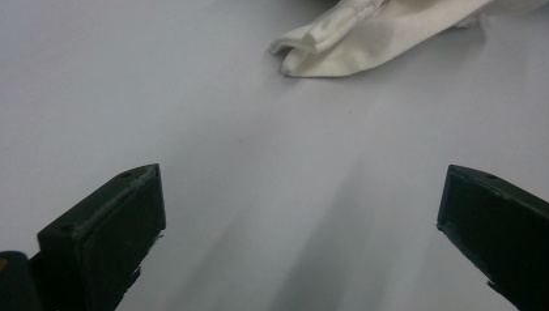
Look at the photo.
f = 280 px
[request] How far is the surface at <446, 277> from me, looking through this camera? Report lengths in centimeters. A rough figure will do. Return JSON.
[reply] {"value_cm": 13}
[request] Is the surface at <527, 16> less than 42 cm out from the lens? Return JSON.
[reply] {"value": true}
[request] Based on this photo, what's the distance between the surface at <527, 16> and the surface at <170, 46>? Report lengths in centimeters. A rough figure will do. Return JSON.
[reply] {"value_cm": 34}
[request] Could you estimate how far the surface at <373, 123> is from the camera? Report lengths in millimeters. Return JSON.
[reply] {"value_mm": 181}
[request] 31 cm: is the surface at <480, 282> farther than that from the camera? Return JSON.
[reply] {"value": false}
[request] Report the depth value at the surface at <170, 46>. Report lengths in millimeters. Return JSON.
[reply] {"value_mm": 194}
